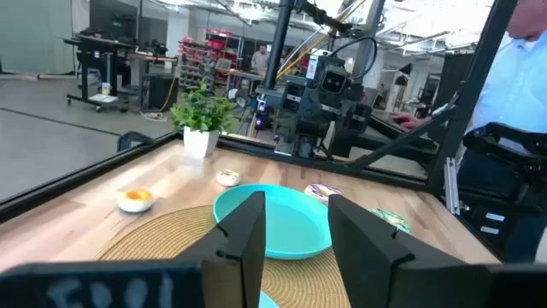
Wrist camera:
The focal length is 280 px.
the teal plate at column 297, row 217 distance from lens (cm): 51
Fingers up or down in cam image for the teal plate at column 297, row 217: down
